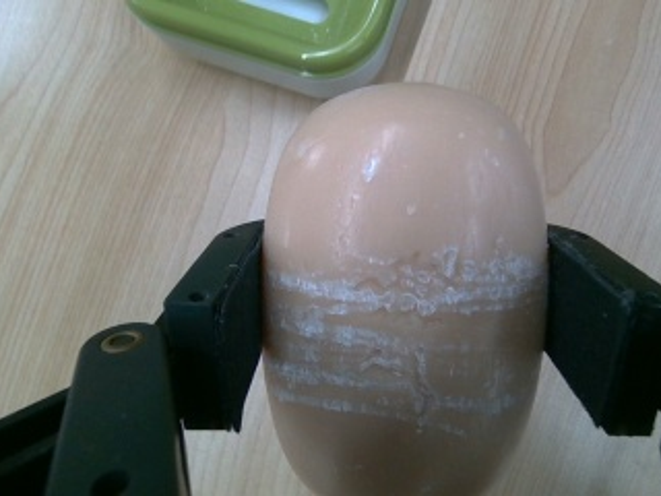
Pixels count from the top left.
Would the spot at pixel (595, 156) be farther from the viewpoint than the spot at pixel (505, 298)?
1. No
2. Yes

2

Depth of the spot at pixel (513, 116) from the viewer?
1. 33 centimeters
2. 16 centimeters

2

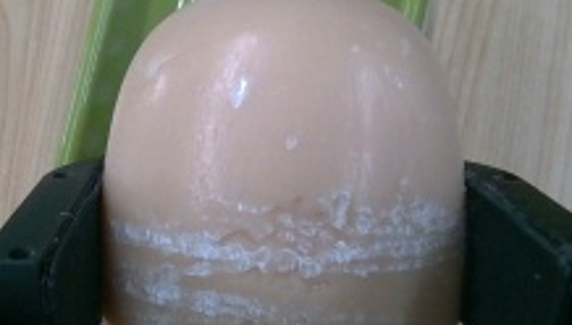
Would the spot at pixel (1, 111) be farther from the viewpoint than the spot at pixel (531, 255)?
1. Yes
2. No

1

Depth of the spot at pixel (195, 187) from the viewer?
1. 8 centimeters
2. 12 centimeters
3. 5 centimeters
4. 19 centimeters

1

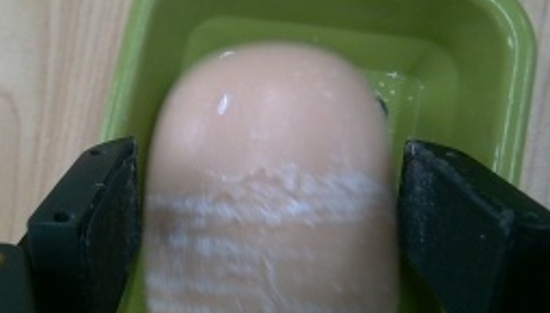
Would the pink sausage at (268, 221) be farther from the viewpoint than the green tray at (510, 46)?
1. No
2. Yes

1

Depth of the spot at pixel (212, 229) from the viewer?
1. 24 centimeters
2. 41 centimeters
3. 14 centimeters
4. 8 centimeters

4

